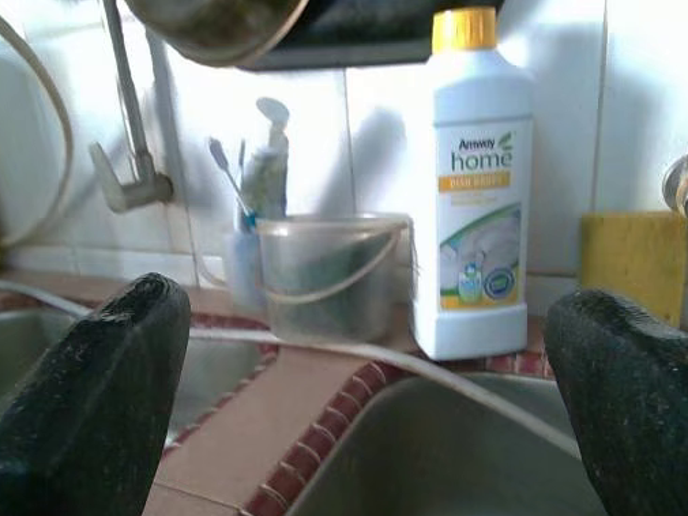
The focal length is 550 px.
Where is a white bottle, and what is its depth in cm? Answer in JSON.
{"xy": [473, 208], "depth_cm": 35.0}
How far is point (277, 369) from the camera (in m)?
0.40
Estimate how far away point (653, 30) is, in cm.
35.8
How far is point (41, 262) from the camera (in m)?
0.71
